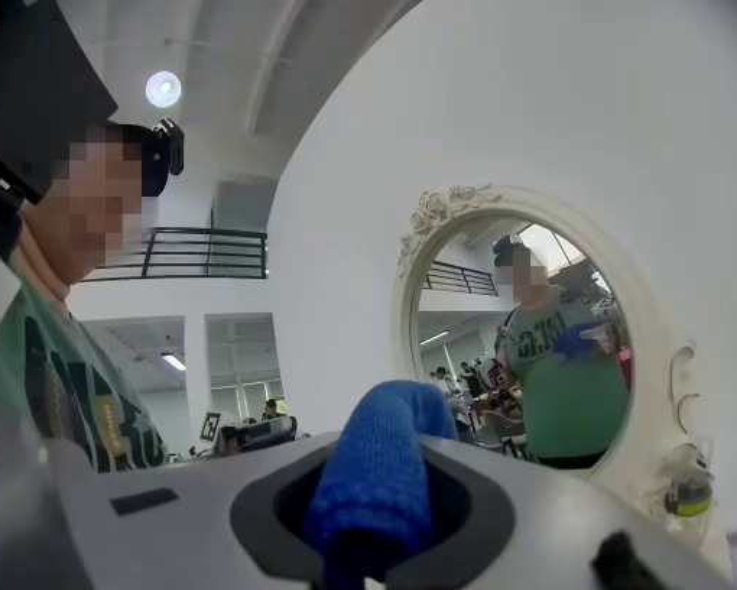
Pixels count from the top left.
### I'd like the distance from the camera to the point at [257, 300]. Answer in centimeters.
approximately 248.7 centimeters

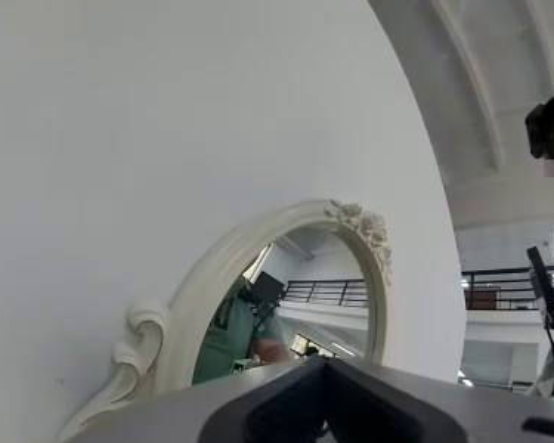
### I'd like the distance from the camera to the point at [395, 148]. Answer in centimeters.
approximately 84.2 centimeters

